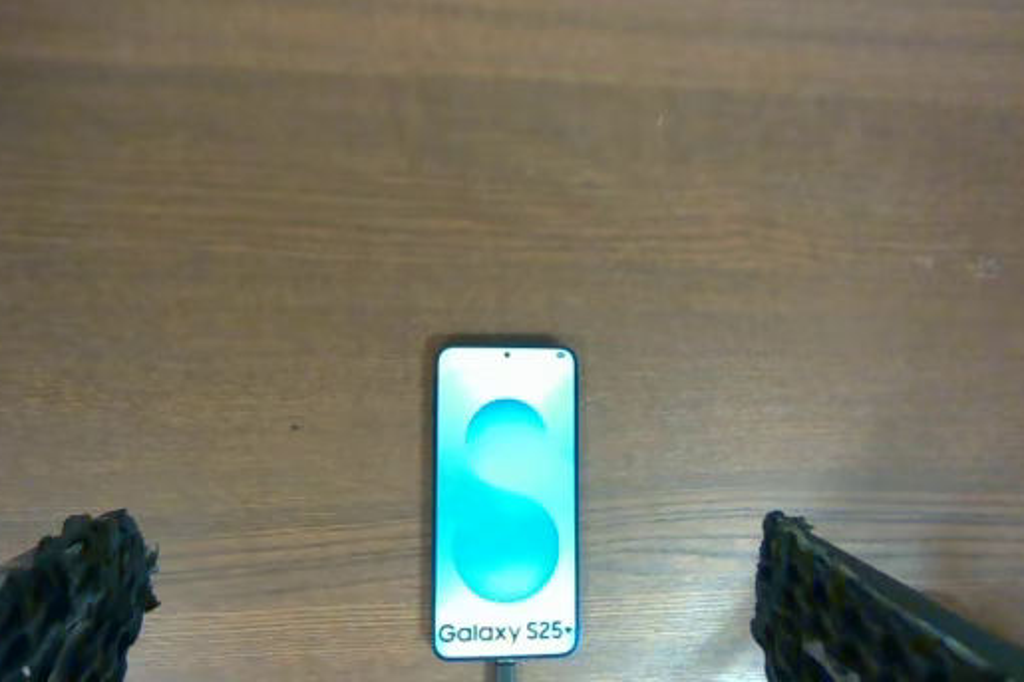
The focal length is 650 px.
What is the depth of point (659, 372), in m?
0.358
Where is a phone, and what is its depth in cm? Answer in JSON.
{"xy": [506, 525], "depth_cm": 33.0}
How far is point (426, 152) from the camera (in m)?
0.354
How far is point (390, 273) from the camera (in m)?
0.345
